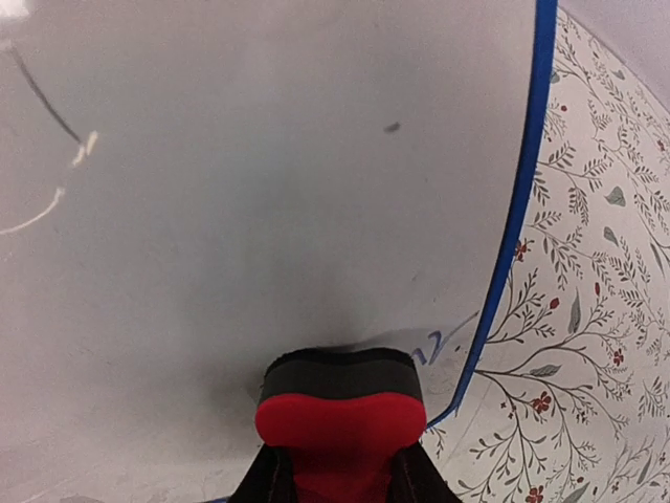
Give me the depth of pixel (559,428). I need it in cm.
19.8
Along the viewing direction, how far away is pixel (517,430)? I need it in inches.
7.6
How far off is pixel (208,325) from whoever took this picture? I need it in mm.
69
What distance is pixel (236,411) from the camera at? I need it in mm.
87
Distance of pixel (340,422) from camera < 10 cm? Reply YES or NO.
YES
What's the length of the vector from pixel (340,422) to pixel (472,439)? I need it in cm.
16.4
